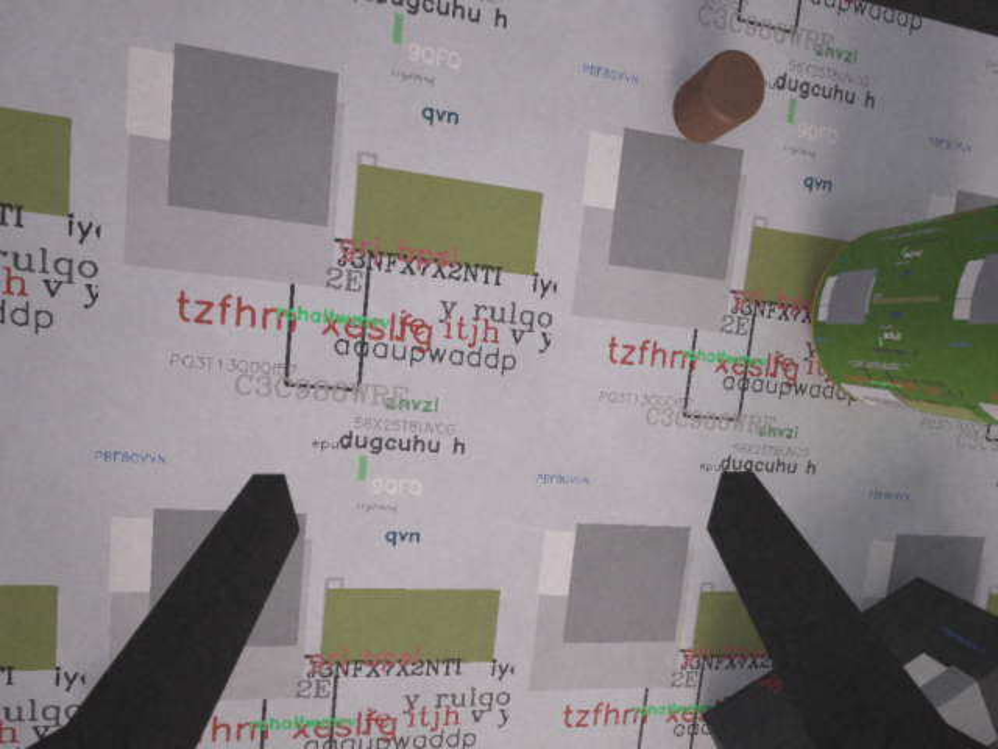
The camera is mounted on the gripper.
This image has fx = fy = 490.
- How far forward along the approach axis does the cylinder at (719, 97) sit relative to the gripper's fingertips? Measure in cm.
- 11.9 centimetres
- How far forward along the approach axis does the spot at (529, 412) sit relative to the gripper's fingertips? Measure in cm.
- 8.7 centimetres
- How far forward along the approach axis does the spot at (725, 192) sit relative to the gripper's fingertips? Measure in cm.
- 13.2 centimetres
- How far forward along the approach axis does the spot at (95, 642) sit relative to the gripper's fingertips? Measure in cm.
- 3.3 centimetres
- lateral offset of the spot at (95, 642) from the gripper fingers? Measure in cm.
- 14.1 centimetres left
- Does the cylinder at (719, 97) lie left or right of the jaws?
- Right
